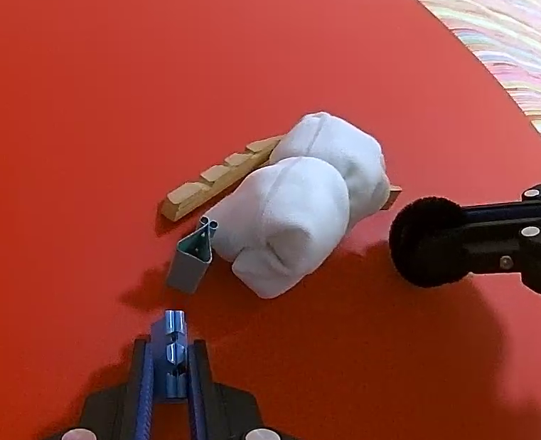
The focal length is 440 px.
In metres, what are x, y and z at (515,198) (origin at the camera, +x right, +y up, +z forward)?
(0.158, 0.015, 0.247)

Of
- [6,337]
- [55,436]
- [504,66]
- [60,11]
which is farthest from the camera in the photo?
[504,66]

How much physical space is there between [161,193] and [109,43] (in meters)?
0.092

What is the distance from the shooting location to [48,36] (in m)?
0.183

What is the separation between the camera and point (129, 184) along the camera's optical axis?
0.510 feet

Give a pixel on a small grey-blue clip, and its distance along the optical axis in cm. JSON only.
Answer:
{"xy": [192, 258], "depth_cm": 12.6}

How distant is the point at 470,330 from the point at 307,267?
0.341ft

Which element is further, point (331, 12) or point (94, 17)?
point (331, 12)

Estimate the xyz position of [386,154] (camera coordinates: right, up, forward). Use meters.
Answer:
(0.060, 0.033, 0.216)

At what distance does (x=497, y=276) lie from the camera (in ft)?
0.669

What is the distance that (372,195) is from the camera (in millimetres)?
153

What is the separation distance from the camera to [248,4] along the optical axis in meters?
0.250

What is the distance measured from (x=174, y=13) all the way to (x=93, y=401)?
207mm

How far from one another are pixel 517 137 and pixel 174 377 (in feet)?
0.995

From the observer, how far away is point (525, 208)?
149 mm

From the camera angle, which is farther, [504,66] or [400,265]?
[504,66]

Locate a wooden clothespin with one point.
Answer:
(219,187)

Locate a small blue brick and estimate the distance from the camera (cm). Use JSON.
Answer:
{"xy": [169, 354], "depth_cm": 11.1}

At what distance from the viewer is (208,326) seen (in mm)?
139

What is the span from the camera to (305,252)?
12.2cm

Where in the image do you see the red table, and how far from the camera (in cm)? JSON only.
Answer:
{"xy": [23, 52], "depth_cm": 17.2}
